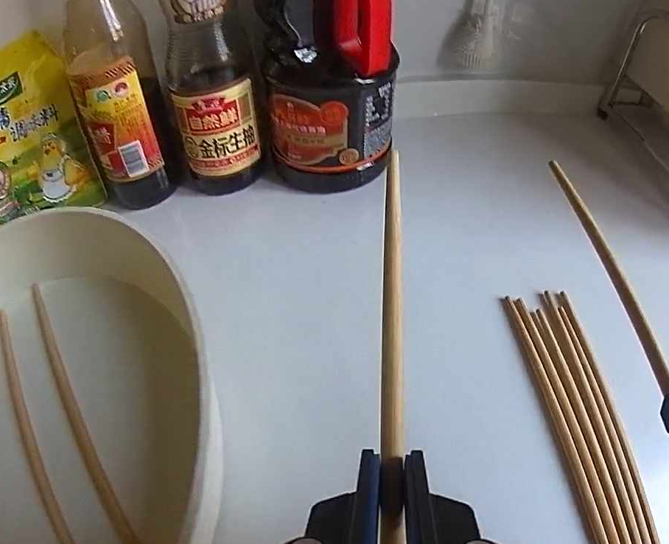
Operator: Less than 82 millimeters between the lens and the spot at pixel 72,540?
Robot: nope
Operator: Less than 400 millimeters between the lens and the spot at pixel 70,40?
Robot: yep
Operator: Less than 500 millimeters between the lens and the spot at pixel 541,267?
Robot: yep
Operator: Less than 200 millimeters between the lens and the spot at pixel 340,361?
Robot: nope
